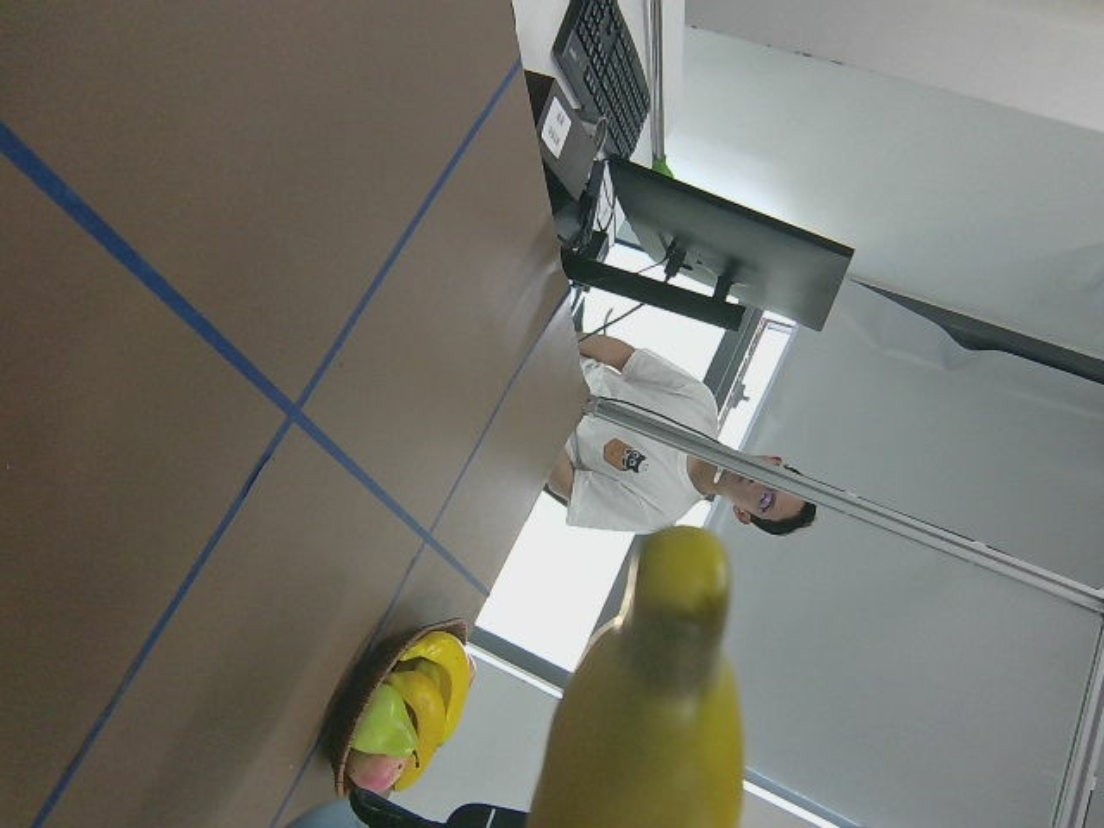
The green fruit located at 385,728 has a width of 6.9 centimeters.
